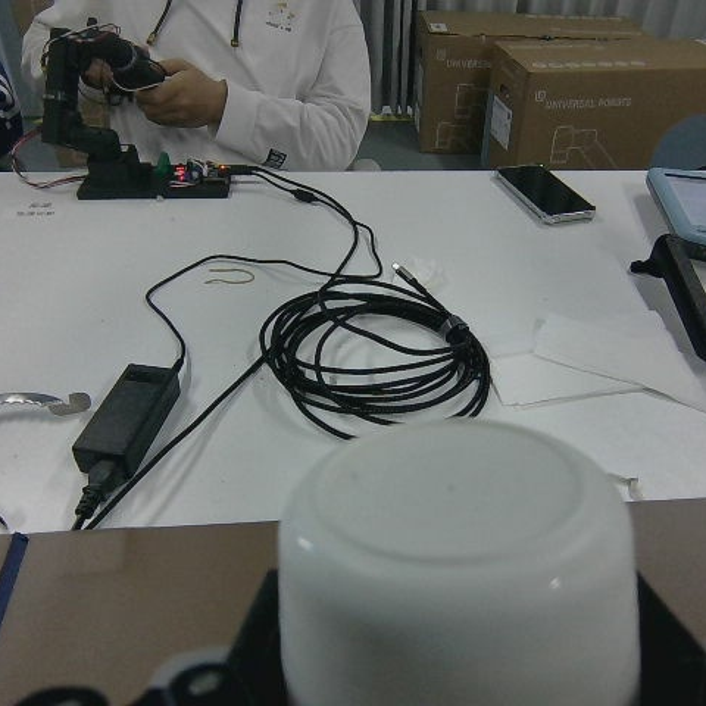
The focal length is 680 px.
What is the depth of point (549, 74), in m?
2.288
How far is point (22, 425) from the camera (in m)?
0.587
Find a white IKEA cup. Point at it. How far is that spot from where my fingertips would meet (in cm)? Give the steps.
Where the fingertips would meet: at (449, 599), depth ≈ 16.0 cm
White IKEA cup: at (455, 544), depth ≈ 10.2 cm
Ahead = object depth - fingertip depth = 10.2 - 16.0 = -5.8 cm
Right of the fingertips ≈ -0.3 cm
Down from the fingertips ≈ -2.9 cm
Straight-line distance = sqrt(ahead^2 + right^2 + down^2) = sqrt((-5.8)^2 + (-0.3)^2 + (-2.9)^2) = 6.5 cm
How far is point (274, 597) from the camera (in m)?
0.135
